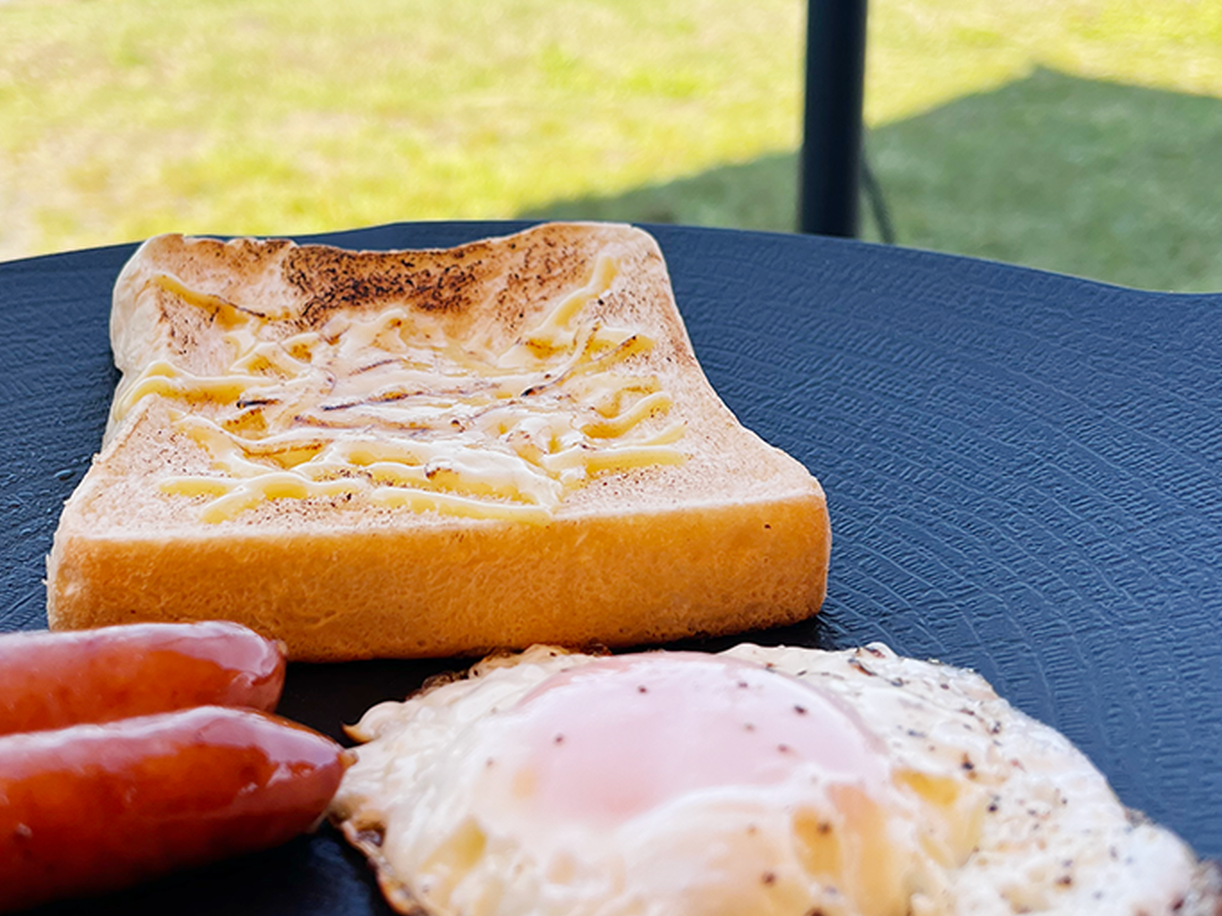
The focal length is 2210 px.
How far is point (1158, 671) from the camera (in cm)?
34.7
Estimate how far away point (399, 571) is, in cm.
36.6
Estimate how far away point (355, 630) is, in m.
0.371
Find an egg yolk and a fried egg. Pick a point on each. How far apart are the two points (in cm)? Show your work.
Egg yolk: pixel (704, 816), depth ≈ 29.2 cm
Fried egg: pixel (789, 872), depth ≈ 28.6 cm
Offset across the image ≈ 1.2 cm
Depth offset = 29.2 - 28.6 = 0.6 cm
Total distance = sqrt(offset across the image^2 + depth offset^2) = sqrt(1.2^2 + 0.6^2) = 1.3 cm
